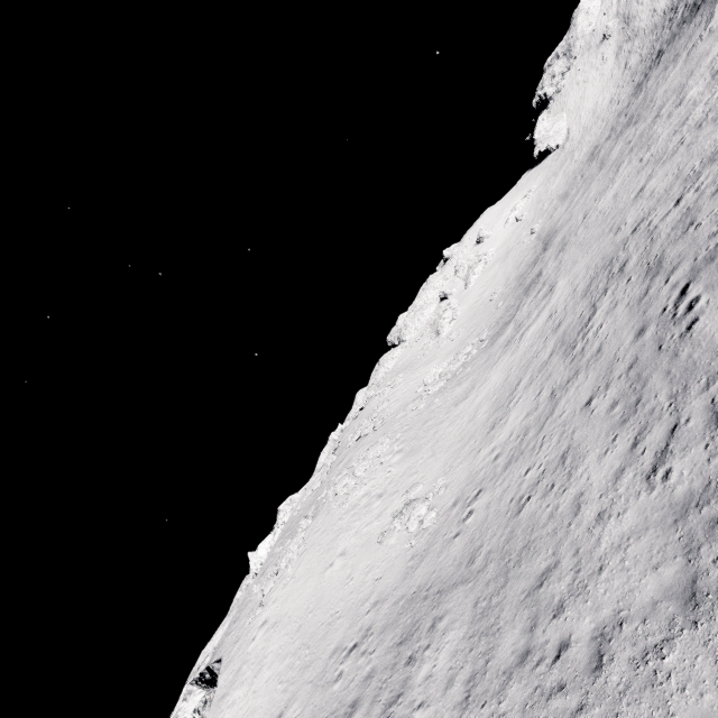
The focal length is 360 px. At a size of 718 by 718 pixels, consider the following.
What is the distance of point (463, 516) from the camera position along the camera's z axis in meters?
16.4

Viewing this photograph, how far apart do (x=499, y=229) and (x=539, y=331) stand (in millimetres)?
60291

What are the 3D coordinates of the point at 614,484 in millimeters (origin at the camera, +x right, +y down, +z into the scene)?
(6898, 3381, 9703)

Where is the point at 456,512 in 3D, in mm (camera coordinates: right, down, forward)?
(4697, 7412, 17375)

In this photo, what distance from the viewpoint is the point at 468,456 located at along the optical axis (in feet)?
68.5

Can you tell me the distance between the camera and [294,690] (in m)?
17.8

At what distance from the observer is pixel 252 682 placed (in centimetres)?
2208

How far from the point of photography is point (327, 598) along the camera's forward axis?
2189 centimetres

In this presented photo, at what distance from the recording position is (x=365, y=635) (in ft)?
52.9

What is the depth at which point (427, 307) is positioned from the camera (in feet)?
257

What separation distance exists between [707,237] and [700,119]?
59.3 feet

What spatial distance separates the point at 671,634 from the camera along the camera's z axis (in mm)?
6160

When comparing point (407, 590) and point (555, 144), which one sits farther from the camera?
point (555, 144)

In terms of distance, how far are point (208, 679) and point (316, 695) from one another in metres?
16.6

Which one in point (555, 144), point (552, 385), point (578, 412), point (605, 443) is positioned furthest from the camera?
point (555, 144)

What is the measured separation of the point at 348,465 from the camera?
37562mm

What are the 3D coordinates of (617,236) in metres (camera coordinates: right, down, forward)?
(16.09, -7.65, 22.34)

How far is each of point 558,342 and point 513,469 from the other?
8658 mm

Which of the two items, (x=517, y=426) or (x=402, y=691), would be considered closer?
(x=402, y=691)

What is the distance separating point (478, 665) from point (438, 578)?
4979 mm

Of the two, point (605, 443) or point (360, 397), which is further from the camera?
point (360, 397)

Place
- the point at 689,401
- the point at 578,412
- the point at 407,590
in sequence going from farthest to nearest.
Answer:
the point at 407,590, the point at 578,412, the point at 689,401

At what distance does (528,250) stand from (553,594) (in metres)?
53.6
